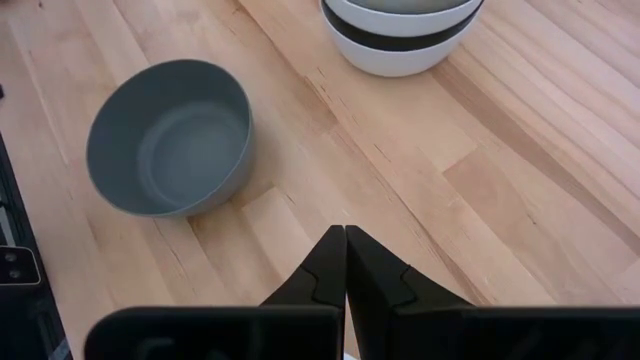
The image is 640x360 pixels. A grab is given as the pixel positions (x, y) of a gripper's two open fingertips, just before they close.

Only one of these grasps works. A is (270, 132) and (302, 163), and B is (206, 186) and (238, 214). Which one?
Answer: B

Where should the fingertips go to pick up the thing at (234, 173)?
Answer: [[219, 174], [247, 209]]

